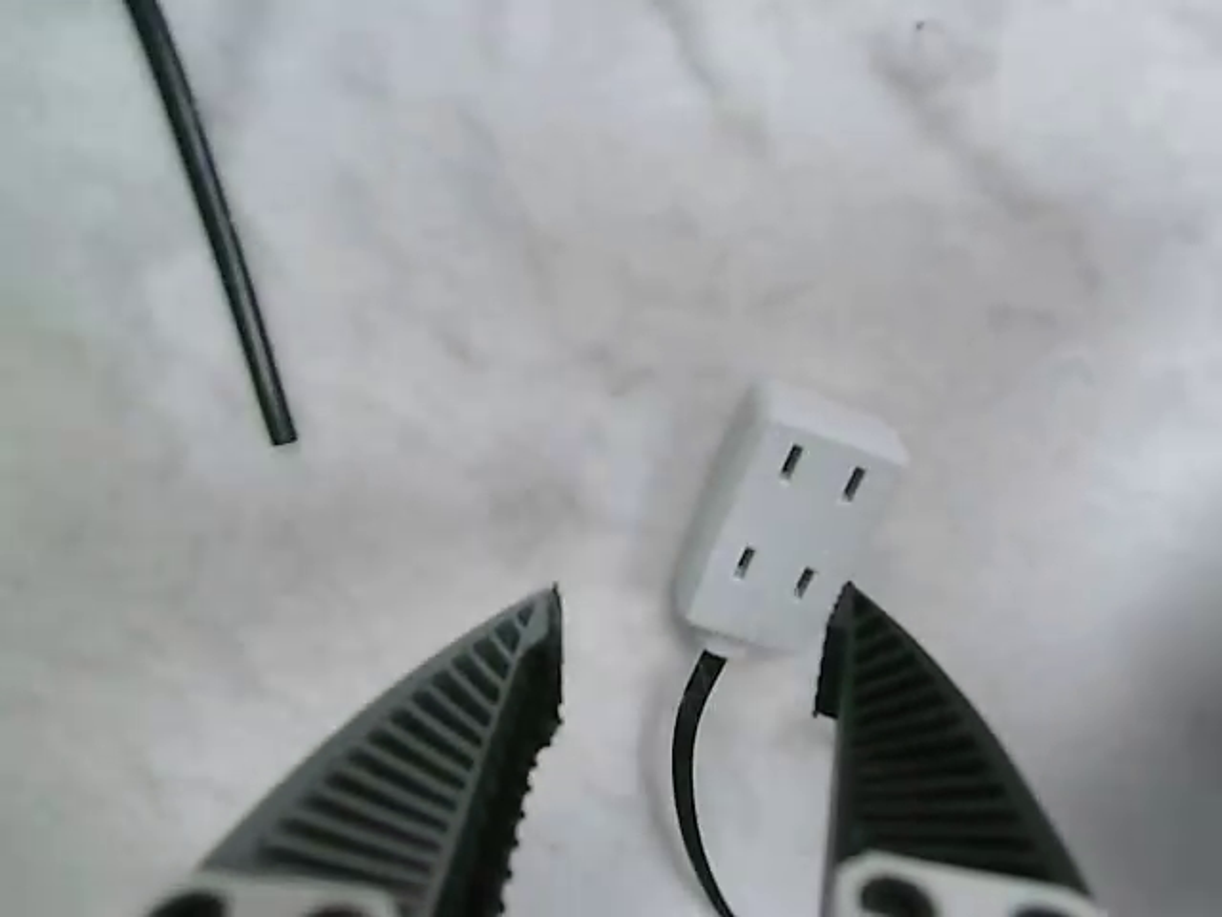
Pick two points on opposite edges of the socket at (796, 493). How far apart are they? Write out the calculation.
Actual size ≈ 4.8 cm
Edge pixels: (733, 639), (834, 406)
Size in the image = sqrt((834 - 733)^2 + (639 - 406)^2) = 254 px
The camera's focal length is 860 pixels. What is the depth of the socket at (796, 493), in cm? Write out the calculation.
Depth = focal length * actual size / size in the image = 860 * 4.8 / 254 = 16.3 cm
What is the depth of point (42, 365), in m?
0.173
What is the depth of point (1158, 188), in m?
0.153
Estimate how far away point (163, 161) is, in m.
0.159
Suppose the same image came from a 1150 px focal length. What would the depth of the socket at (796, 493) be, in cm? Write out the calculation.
Depth = focal length * actual size / size in the image = 1150 * 4.8 / 254 = 21.7 cm
